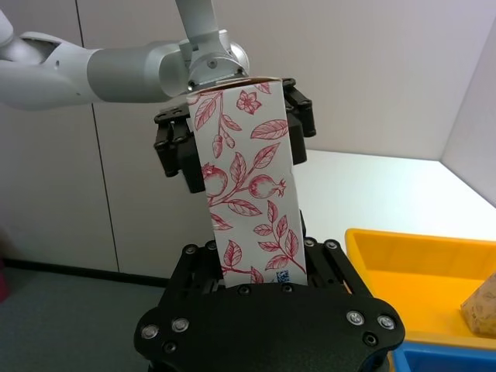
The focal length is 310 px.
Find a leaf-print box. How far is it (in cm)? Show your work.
Pixel: (238, 123)
Edges: (206, 190), (292, 179)
Size in pixels = √((292 − 206)² + (190 − 179)²) = 87 px
Real size ≈ 3.9 cm
Distance = focal length × real size ÷ size in pixels = 310 × 3.9 ÷ 87 = 13.9 cm
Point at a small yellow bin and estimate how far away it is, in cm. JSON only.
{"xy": [422, 274], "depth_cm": 43.9}
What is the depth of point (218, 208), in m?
0.136
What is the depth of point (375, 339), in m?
0.103
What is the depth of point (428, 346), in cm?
25.7
